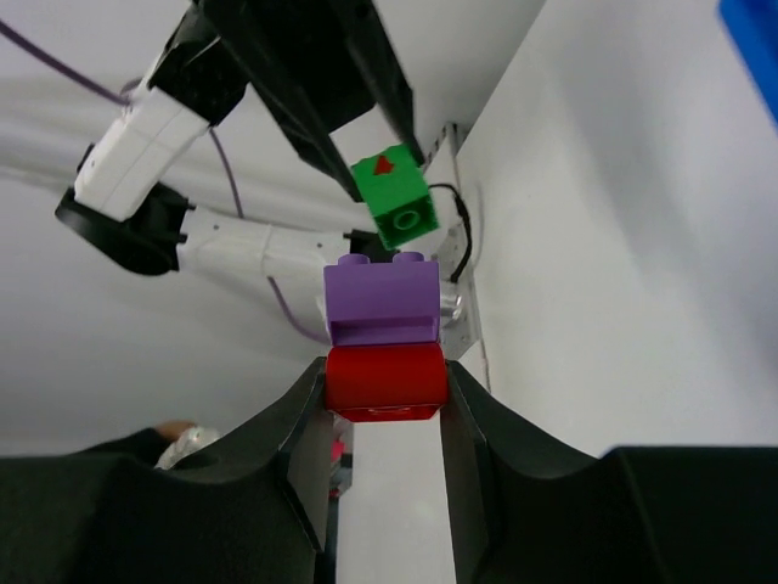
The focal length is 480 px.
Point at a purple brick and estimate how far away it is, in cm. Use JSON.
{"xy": [379, 303], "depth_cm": 13.2}
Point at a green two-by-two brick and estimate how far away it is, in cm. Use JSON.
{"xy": [390, 181], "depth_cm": 24.2}
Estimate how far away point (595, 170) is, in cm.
43.7
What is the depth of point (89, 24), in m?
0.705
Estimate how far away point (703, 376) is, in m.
0.299
